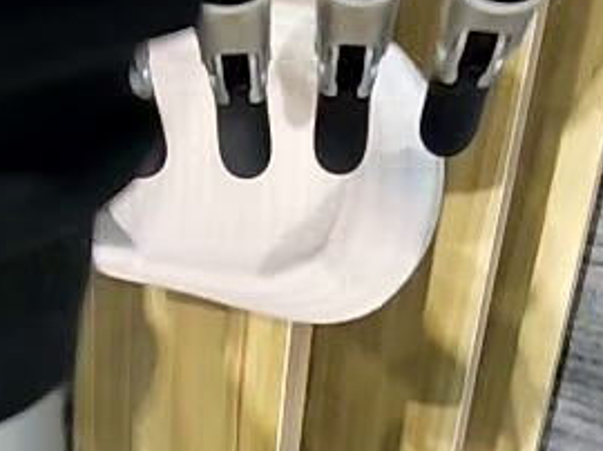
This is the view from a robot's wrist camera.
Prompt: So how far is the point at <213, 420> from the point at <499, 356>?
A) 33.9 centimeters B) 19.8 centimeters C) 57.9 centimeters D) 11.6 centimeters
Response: A

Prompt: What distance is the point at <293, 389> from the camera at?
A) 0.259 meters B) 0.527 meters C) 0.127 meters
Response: A

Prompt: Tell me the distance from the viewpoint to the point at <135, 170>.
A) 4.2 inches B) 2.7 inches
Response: B

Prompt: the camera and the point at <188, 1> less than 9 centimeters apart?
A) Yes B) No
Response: A

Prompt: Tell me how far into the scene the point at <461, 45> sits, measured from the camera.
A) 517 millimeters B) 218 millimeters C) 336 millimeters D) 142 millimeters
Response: D

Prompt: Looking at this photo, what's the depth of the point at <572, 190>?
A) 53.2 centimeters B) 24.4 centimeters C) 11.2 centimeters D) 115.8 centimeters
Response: A

